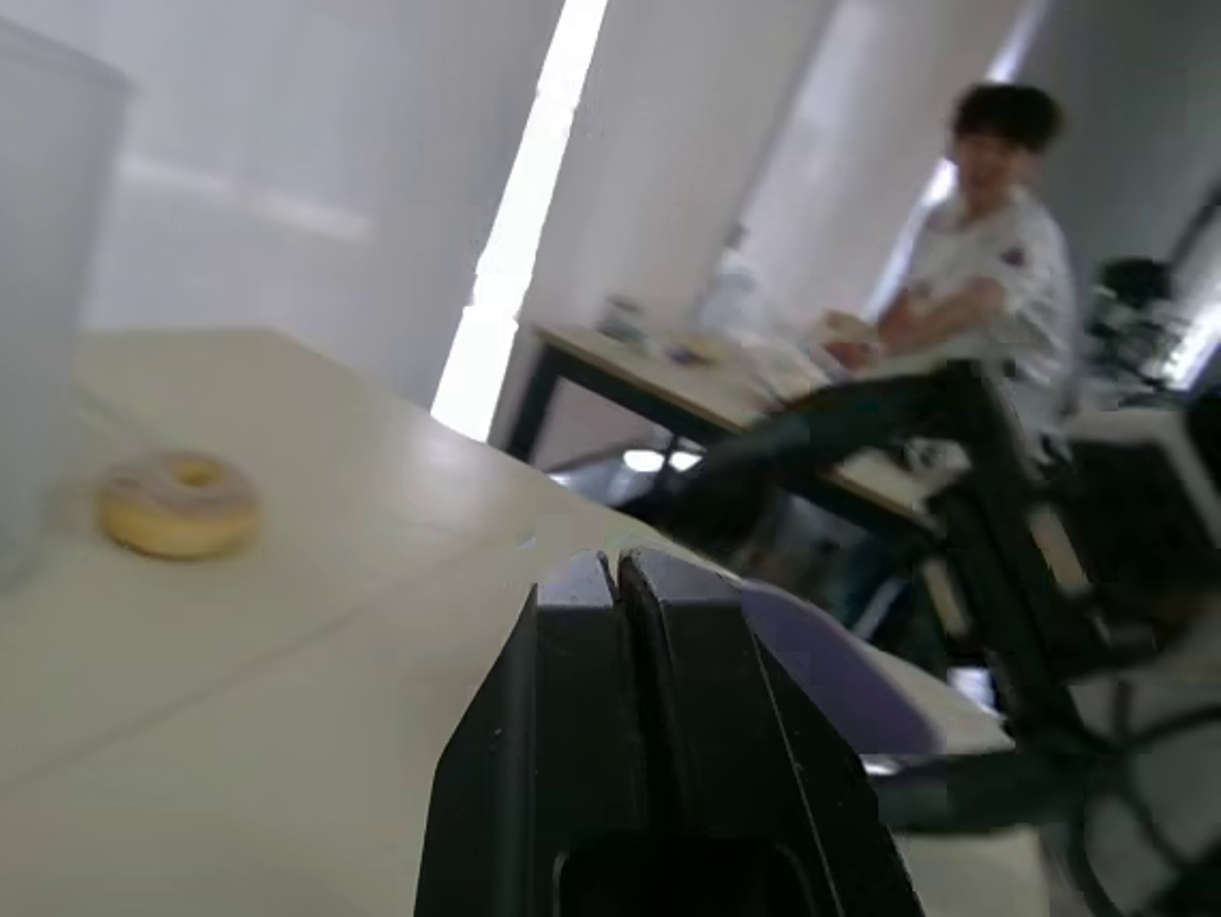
[INFO] width of the doughnut at (181, 504): 8.6 cm
